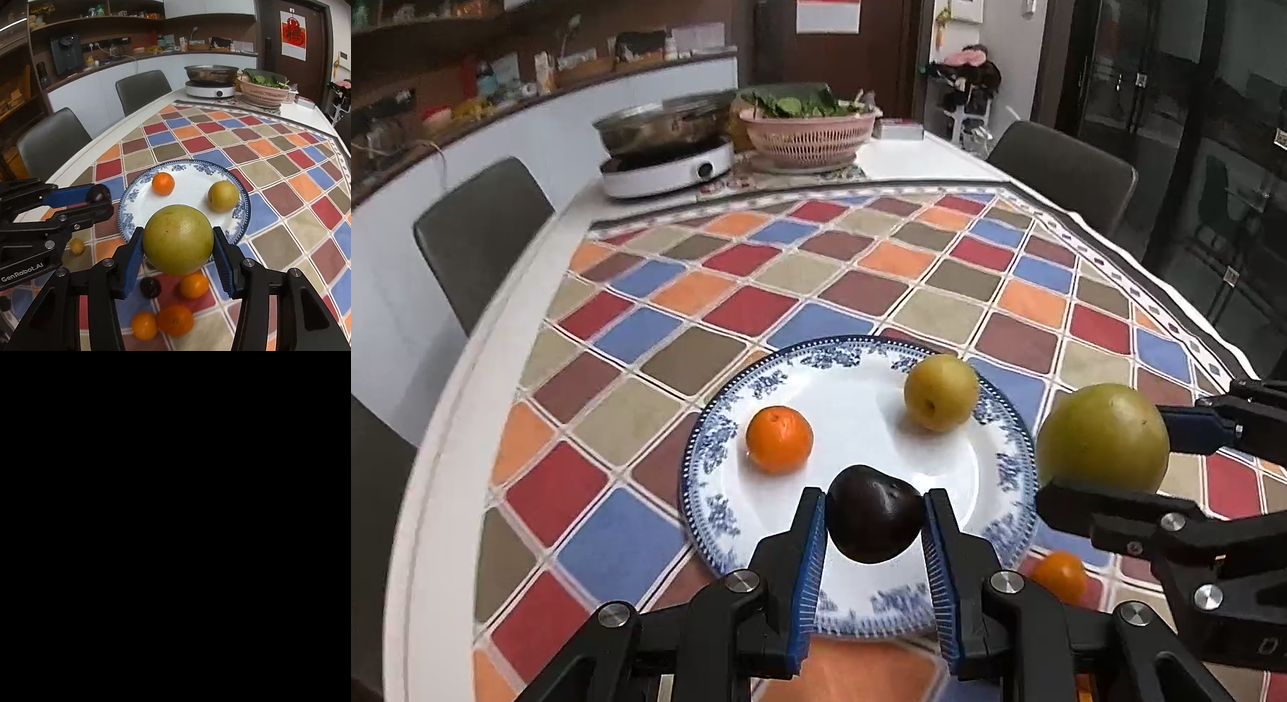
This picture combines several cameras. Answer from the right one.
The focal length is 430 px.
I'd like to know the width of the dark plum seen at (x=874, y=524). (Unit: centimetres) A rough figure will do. approx. 3 centimetres
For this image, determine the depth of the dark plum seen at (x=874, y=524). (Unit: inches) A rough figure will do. approx. 4 inches
